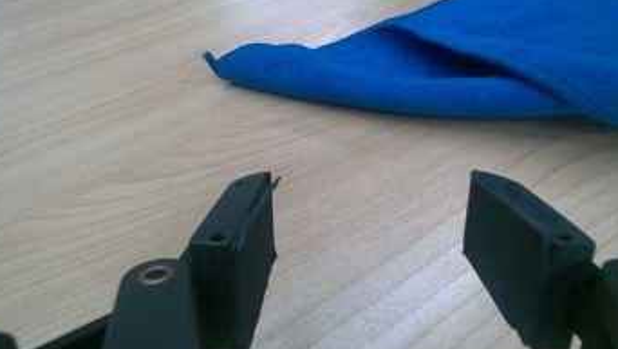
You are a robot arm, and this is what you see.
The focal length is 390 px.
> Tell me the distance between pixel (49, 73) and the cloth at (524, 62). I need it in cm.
26.4 centimetres.
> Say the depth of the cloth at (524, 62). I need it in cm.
18.5 centimetres.
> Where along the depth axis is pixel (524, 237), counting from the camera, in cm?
7.4 centimetres.
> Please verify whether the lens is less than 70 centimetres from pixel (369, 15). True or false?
True.
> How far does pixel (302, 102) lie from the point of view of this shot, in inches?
8.5 inches.
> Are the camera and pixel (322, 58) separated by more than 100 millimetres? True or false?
True.
